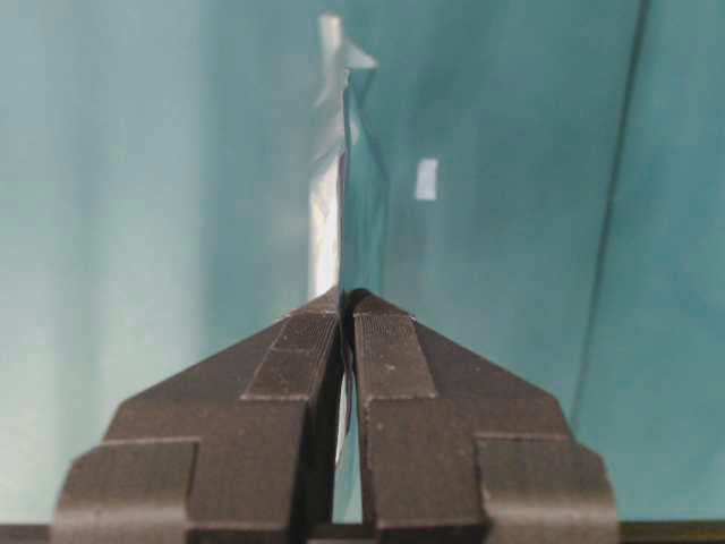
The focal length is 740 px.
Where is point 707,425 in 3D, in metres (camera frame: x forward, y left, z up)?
(0.383, -0.182, -0.074)

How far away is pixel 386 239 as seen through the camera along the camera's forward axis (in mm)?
339

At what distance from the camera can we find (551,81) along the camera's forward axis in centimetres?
32.3

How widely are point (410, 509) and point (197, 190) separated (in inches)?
10.51

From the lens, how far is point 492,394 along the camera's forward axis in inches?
3.62

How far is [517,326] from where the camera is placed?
35.7cm

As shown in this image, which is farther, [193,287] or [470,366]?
[193,287]

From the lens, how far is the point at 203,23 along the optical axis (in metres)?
0.30

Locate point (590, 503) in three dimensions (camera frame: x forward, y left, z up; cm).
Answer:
(7.8, -2.5, -2.3)

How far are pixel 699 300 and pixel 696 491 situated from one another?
10.9 centimetres

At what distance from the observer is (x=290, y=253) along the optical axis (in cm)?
33.7

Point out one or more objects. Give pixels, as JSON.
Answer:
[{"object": "bag", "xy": [340, 170]}]

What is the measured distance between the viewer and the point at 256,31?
1.008 feet

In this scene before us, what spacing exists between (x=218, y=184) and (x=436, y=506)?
0.27 m

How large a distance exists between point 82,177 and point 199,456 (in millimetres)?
269

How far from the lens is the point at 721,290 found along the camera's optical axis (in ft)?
1.18

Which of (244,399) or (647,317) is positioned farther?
(647,317)
